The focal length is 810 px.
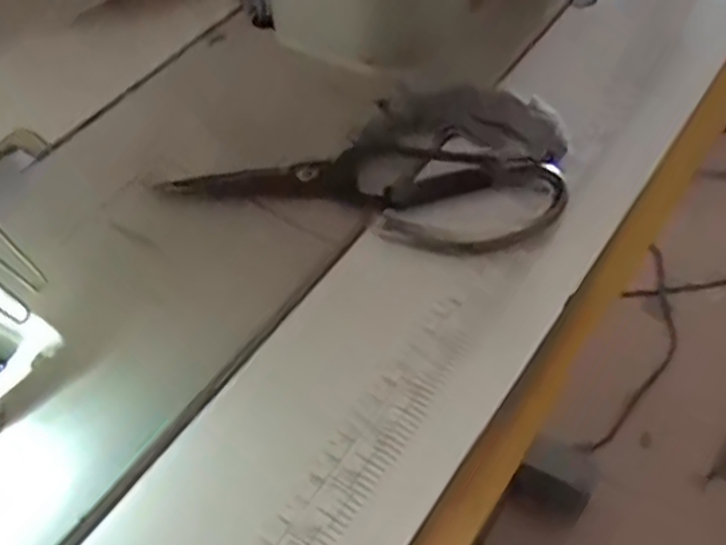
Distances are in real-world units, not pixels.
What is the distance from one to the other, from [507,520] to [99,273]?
0.773 m

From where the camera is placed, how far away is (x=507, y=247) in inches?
14.29

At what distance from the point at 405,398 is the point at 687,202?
1.257 m

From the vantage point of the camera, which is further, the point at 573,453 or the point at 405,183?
the point at 573,453

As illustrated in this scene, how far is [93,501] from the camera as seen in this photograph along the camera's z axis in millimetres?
303

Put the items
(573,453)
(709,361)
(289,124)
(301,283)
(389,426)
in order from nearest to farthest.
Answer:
(389,426)
(301,283)
(289,124)
(573,453)
(709,361)

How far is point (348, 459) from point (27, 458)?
126 mm

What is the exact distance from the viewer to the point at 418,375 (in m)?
0.331

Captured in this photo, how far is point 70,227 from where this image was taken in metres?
0.391

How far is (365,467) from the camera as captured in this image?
0.304 meters

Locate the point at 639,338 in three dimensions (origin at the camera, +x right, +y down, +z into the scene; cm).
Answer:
(43.5, 10.5, 127.3)

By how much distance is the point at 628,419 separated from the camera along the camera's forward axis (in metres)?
1.353

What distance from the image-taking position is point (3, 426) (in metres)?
0.328

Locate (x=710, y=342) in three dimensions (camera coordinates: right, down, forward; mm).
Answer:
(542, 110, 1261)

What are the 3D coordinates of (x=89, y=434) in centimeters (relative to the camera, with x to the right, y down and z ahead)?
(-10.9, 6.4, 32.2)

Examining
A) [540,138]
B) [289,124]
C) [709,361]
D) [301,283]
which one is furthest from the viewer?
[709,361]

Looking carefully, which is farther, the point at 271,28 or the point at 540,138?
the point at 271,28

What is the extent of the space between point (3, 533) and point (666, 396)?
1.205 meters

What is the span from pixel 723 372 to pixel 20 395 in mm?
1186

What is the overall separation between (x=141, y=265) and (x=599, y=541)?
801mm

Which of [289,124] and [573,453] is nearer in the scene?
[289,124]

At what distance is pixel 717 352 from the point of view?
126.3cm

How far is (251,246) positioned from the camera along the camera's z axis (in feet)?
1.235
